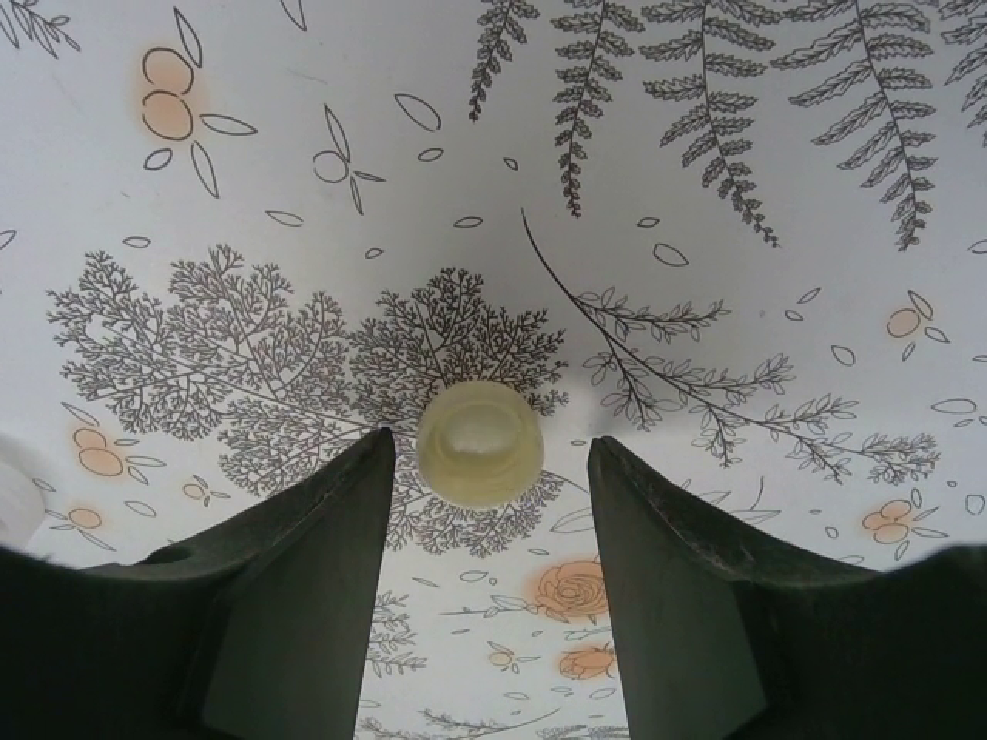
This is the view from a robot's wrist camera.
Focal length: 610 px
A grasp on the yellowish cap requires a jaw opening of about 29 millimeters.
